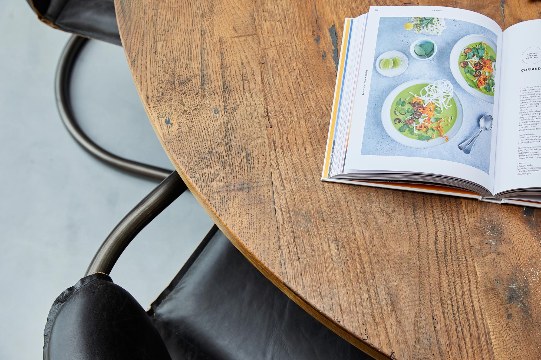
Query: Looking at the picture, what's the actual width of the cookbook page seen at (425, 93) (centimeters)? Digits only.
Result: 19.5
Query: From the camera, how far is the cookbook page seen at (425, 93) (centimeters)? Digits only.
Result: 69.8
